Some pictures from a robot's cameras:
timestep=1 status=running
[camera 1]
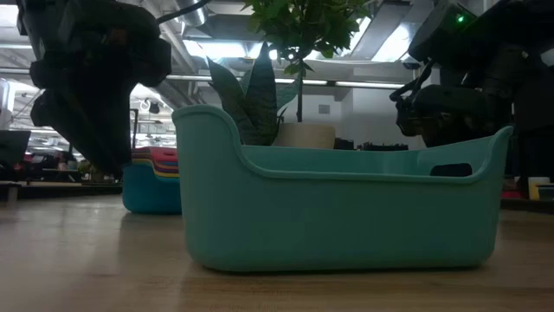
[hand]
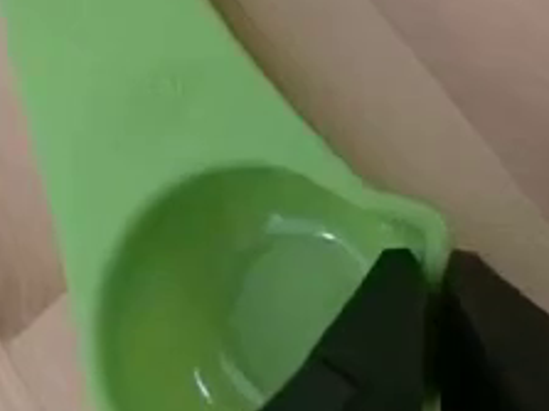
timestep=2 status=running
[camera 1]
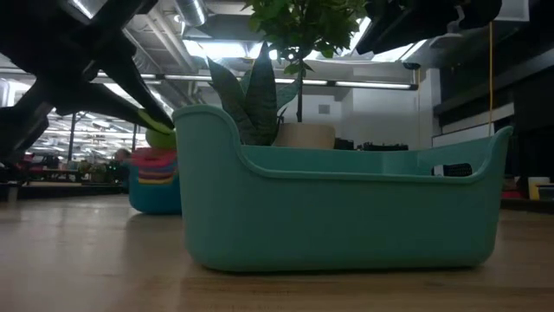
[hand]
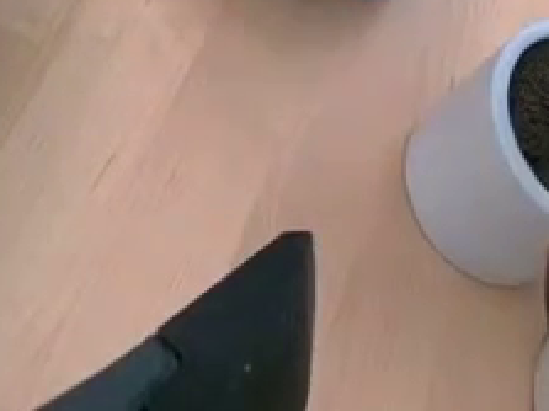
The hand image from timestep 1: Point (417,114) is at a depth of 122 mm.
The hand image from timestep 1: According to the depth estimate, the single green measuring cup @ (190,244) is 131 mm from the camera.
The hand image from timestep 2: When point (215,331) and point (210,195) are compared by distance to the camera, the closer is point (215,331).
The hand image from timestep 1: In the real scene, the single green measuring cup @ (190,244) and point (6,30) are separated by 61 mm, point to point.
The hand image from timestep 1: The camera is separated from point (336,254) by 125 mm.
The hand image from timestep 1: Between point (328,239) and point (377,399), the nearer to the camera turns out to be point (377,399).
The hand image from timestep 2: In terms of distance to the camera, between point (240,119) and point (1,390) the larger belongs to point (240,119).
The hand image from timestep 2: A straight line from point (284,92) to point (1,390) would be 160 mm long.
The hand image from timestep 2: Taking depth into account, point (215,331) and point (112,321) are 225 mm apart.
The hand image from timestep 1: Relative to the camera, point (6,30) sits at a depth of 157 mm.
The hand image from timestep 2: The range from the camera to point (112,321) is 293 mm.
